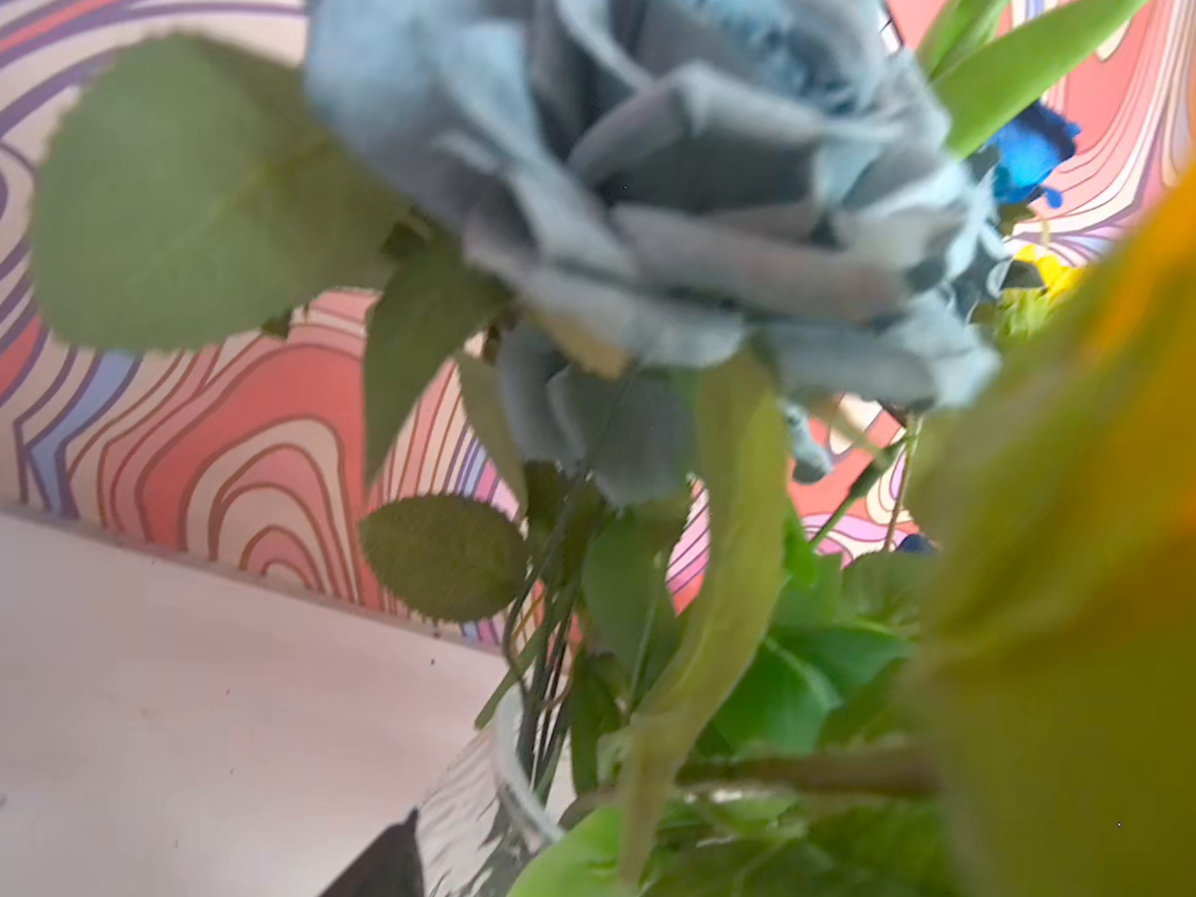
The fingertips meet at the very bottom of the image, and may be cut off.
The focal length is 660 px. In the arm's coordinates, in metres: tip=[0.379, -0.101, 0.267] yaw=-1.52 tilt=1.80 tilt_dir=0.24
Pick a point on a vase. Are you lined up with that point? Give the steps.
Vase: at (495, 827)
Where the gripper would land if it went straight down: below the picture
Offset right in the picture: about -0.009 m
Offset up in the picture: about 0.072 m
Picture right, in the arm's axes = (cos(yaw), sin(yaw)) = (cos(-1.52), sin(-1.52)) = (0.051, -0.999)
Picture up, in the arm's axes = (-sin(yaw), cos(yaw)) = (0.999, 0.051)
Move = offset right * picture right + offset up * picture up = -0.009 * (0.051, -0.999) + 0.072 * (0.999, 0.051) = (0.071, 0.013) m
New position = tip + move = (0.379, -0.101) + (0.071, 0.013) = (0.450, -0.088) m
Distance to move = sqrt(0.071^2 + 0.013^2) = 0.072 m
Lined up (within 0.02 m)? 0.072 >= 0.02, so no
